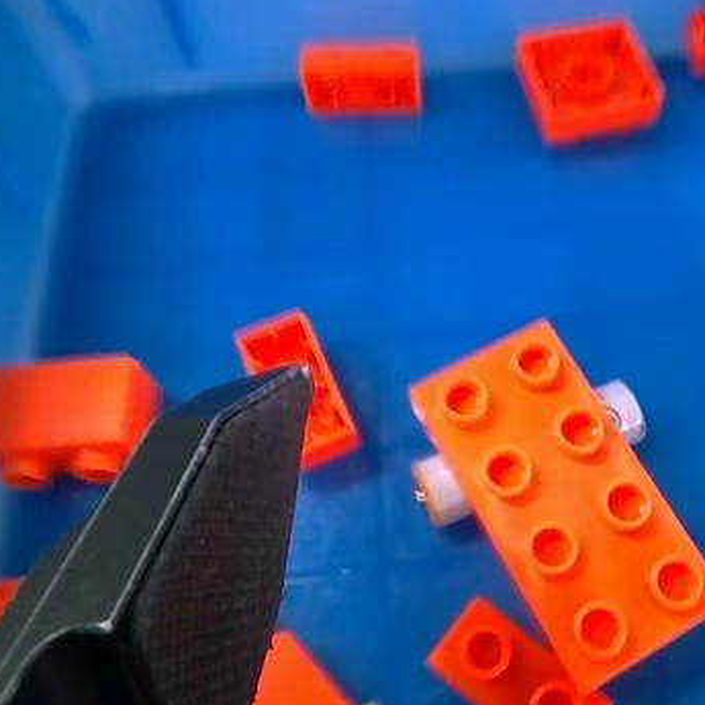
From where the picture was taken, the large orange brick is about 151 millimetres away.
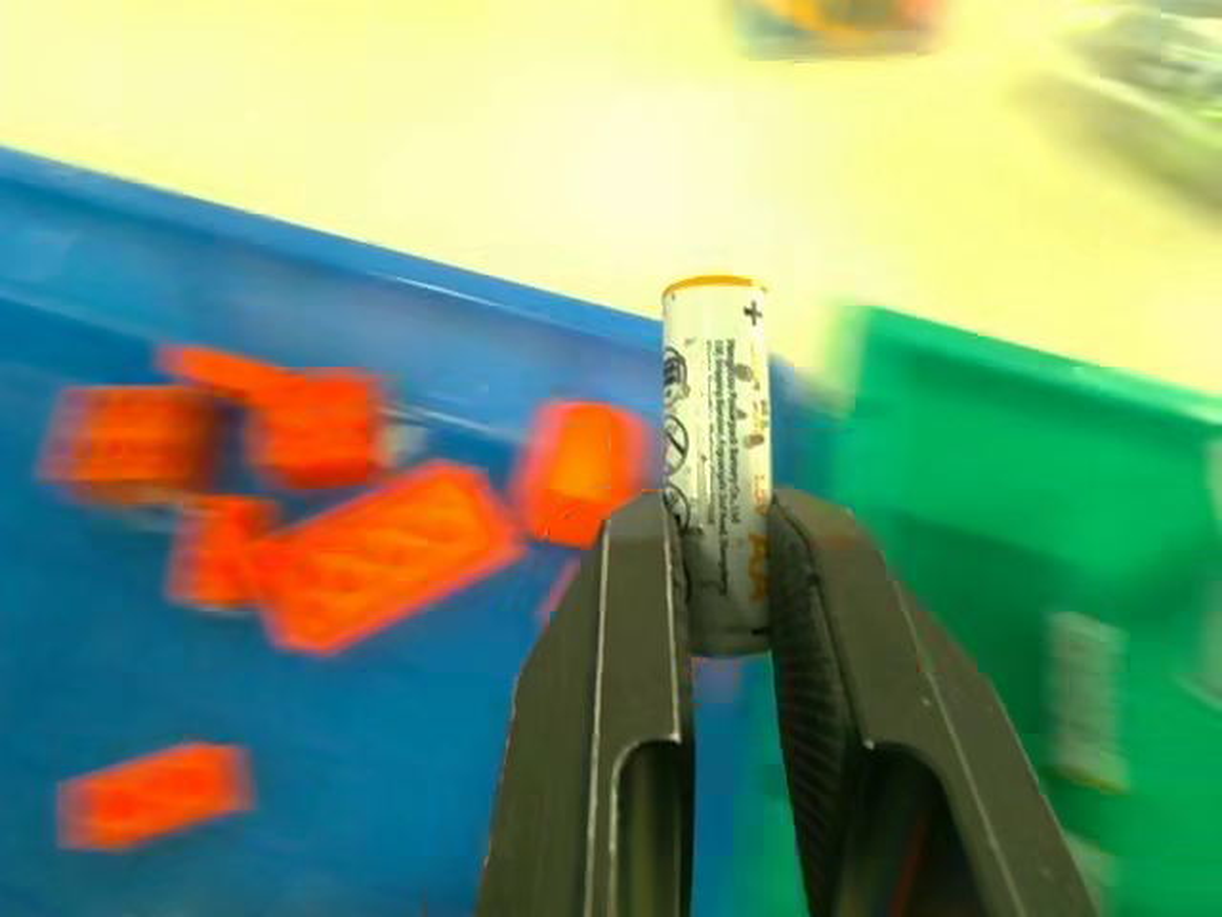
From where the picture was taken, the upright battery is about 92 millimetres away.
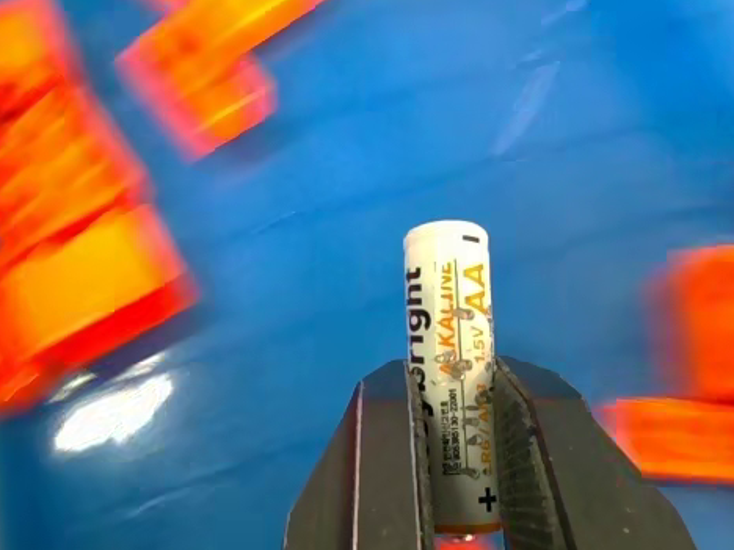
From where the picture was taken, the AA battery is about 94 millimetres away.
